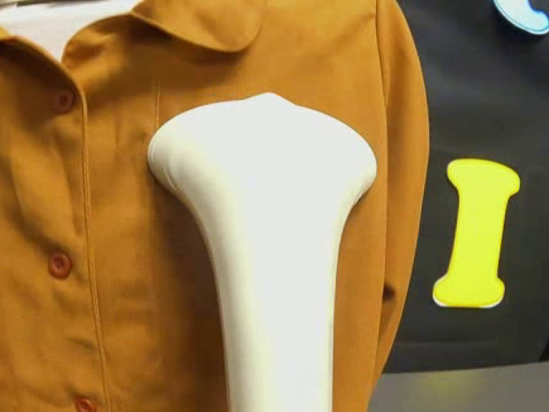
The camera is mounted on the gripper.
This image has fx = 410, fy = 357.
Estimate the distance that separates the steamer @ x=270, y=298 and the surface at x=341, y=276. 0.100m
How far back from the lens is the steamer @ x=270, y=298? 0.117m
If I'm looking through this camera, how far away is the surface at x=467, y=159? 0.675m
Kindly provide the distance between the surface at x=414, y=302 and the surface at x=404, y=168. 0.528m
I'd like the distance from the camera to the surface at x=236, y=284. 0.121m
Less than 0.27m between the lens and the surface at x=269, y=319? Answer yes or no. yes
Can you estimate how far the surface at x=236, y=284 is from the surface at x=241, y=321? 0.013m
